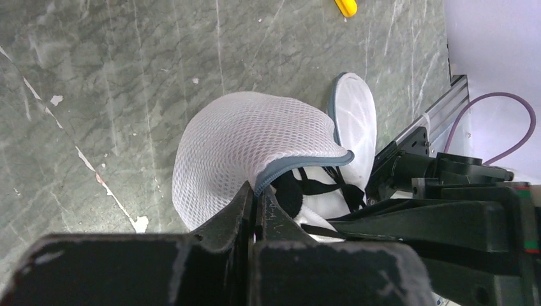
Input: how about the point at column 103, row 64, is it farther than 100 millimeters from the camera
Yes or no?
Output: Yes.
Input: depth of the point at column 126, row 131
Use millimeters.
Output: 239 millimeters.
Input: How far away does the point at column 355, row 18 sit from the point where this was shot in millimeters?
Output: 372 millimeters.
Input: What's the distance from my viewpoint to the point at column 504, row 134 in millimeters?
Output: 584 millimeters.
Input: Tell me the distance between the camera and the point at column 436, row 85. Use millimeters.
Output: 521 millimeters.
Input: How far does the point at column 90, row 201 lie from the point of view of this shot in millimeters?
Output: 232 millimeters.
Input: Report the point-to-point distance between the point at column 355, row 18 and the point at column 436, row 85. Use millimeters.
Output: 256 millimeters.
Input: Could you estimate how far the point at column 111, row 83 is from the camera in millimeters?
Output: 227 millimeters.
